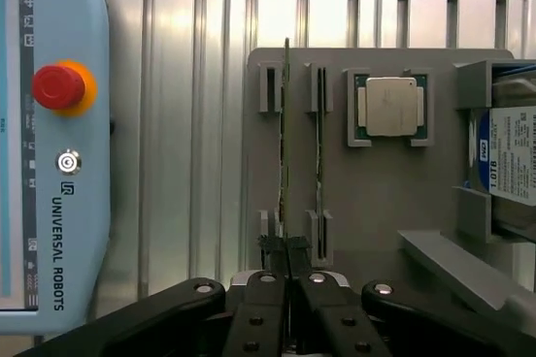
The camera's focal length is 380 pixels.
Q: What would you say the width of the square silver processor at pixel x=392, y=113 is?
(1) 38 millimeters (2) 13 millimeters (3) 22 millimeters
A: 1
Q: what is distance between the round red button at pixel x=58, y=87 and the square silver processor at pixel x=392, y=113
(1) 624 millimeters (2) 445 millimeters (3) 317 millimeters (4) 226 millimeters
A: 4
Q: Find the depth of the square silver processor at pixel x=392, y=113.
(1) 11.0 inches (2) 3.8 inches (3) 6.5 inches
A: 1
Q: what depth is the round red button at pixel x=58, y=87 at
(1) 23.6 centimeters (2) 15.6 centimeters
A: 1
